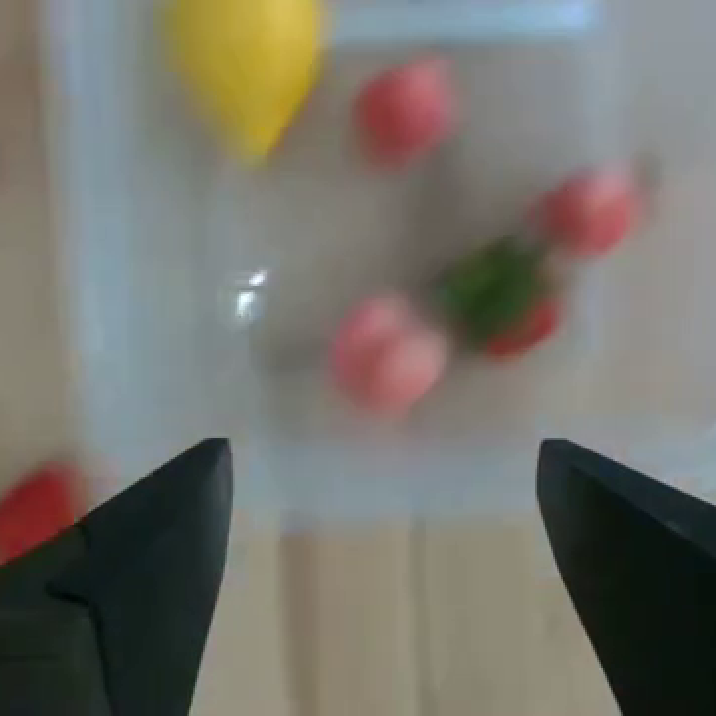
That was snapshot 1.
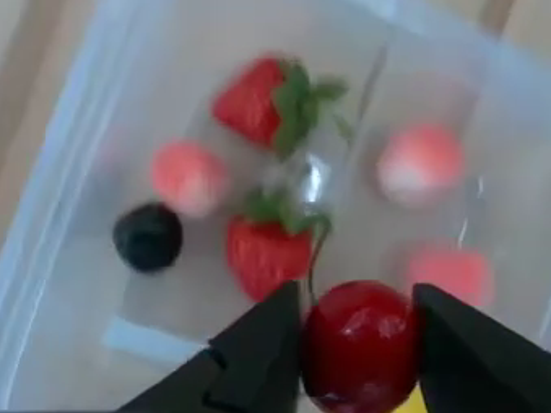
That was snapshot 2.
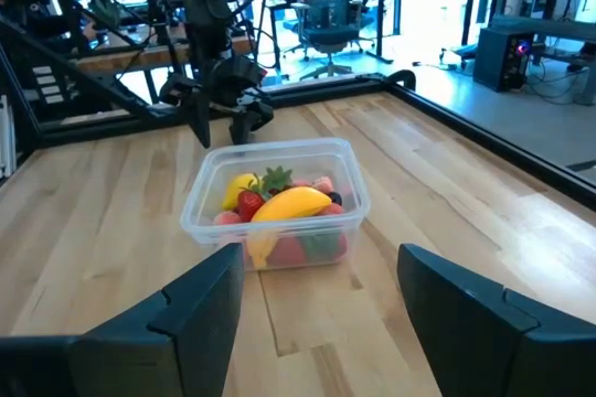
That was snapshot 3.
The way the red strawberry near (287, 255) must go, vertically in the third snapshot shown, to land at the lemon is up.
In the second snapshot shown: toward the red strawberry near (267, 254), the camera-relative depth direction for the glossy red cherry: farther
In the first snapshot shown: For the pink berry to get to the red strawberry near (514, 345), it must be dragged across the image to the right.
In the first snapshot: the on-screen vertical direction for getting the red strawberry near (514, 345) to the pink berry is up
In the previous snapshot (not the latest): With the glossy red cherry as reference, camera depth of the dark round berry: farther.
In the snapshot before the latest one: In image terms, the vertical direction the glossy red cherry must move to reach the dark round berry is up.
